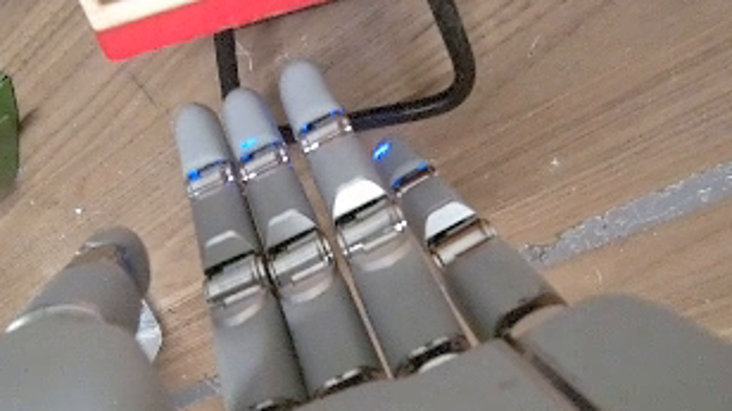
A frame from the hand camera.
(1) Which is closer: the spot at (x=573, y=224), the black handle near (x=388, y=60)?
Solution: black handle near (x=388, y=60)
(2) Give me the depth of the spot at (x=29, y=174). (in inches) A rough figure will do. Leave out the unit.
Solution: 12
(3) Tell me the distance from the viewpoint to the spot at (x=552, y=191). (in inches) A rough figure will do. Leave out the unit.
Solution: 11
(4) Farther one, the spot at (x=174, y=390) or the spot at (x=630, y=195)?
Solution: spot at (x=174, y=390)
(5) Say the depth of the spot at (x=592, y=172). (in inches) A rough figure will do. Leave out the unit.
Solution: 11
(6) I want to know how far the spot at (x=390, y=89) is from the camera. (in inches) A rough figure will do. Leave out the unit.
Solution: 10
